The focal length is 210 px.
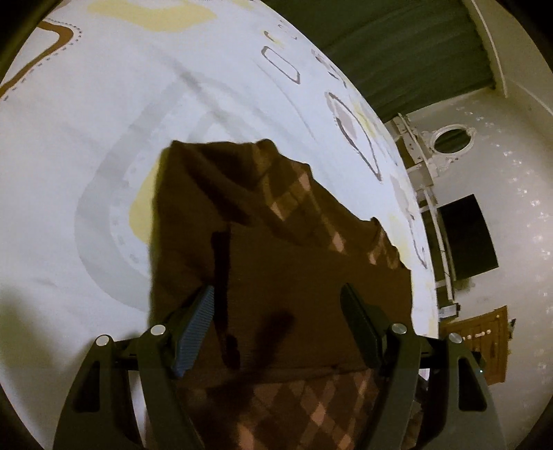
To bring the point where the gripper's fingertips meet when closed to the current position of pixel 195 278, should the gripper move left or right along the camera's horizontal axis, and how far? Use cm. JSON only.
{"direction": "left", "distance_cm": 4.5}

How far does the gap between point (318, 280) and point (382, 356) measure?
110mm

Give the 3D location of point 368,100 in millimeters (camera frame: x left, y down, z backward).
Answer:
(-1232, -1797, -2327)

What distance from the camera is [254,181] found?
0.499 feet

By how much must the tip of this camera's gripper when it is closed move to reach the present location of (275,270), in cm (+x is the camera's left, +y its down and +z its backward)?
(0.2, -0.9, -1.1)

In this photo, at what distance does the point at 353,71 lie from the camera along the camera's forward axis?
1975 millimetres

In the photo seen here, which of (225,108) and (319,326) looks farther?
(225,108)

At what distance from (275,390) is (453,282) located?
2.065 meters

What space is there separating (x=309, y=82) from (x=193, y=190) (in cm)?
44.5

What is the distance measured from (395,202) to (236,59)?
568mm

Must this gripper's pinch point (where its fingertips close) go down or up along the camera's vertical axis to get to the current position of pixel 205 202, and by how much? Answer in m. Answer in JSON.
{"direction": "up", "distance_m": 0.053}

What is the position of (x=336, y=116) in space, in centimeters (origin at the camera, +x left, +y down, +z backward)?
(-13.3, -26.7, -42.9)

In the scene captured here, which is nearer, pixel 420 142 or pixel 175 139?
pixel 175 139

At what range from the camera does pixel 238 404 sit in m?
0.093

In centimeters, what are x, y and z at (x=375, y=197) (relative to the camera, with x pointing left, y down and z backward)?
(-21.0, -7.4, -42.2)

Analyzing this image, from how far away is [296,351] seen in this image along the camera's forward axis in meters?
0.128

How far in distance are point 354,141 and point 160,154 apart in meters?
0.461

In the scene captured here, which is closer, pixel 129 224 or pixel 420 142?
pixel 129 224

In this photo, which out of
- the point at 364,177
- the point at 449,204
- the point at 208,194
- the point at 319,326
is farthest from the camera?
the point at 449,204

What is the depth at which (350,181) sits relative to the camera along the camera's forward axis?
13.28 inches

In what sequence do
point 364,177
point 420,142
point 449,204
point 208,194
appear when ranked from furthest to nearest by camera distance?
point 420,142 → point 449,204 → point 364,177 → point 208,194

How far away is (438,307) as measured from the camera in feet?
4.660

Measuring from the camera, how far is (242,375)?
102 mm

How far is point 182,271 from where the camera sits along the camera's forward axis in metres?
0.104

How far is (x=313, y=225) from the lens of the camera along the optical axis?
0.675 ft

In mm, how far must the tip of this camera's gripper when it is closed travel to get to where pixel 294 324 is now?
32

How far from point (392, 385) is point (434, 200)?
8.493 ft
